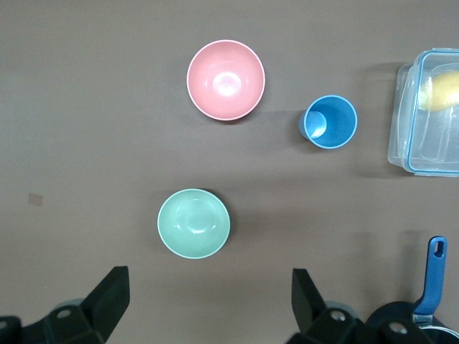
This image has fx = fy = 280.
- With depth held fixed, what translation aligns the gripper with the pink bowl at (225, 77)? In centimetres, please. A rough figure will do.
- Move the gripper 0 cm right and 20 cm up.
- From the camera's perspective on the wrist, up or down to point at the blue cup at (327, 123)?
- I'd say up.
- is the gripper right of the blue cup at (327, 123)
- No
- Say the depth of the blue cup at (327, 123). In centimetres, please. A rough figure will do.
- Around 53 cm.
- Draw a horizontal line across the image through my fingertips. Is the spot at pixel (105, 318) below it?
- Yes.
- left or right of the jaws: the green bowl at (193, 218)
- The green bowl at (193, 218)? left.
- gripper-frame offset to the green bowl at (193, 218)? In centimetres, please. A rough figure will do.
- In the end effector's own frame, reaching the green bowl at (193, 218) takes a move of 6 cm left, 8 cm down and 39 cm forward.
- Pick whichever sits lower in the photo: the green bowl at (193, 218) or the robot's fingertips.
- The robot's fingertips are lower in the photo.
